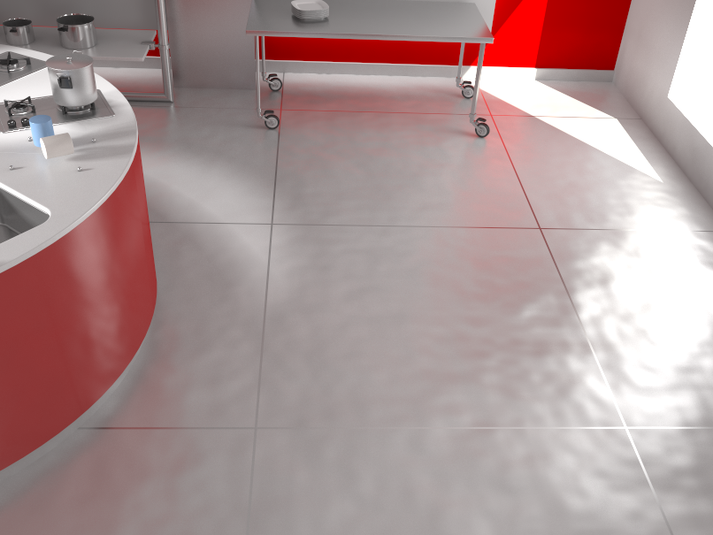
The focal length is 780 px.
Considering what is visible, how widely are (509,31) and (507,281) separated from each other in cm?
278

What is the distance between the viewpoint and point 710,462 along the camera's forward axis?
306 centimetres

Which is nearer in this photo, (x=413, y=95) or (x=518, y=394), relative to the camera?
(x=518, y=394)

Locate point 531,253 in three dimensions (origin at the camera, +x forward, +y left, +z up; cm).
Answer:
(420, -94, 8)

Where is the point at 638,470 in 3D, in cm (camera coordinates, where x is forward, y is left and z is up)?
(301, -109, -78)

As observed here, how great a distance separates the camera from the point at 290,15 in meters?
5.10

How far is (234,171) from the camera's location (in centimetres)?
477

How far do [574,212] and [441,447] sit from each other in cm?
205

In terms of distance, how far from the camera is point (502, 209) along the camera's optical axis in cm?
456

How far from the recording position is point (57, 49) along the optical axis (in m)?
5.14

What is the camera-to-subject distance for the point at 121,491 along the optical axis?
282cm

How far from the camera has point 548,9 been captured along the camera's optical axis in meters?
5.91

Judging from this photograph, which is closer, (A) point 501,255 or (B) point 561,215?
(A) point 501,255

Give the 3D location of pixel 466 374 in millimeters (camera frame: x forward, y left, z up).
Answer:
(3406, -479, -465)

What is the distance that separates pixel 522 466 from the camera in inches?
118

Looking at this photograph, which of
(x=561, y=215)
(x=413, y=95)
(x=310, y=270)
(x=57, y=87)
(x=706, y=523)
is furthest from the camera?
(x=413, y=95)

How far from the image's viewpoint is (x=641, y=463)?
304 cm

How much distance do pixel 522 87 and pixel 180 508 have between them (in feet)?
14.5

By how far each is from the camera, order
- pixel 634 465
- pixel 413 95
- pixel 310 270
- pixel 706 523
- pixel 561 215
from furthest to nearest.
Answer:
pixel 413 95 → pixel 561 215 → pixel 310 270 → pixel 634 465 → pixel 706 523

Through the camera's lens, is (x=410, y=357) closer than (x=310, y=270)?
Yes

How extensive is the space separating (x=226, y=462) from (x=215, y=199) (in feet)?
6.36

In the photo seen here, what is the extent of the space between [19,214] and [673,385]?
2.75 meters

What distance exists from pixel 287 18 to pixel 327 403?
2.85 metres
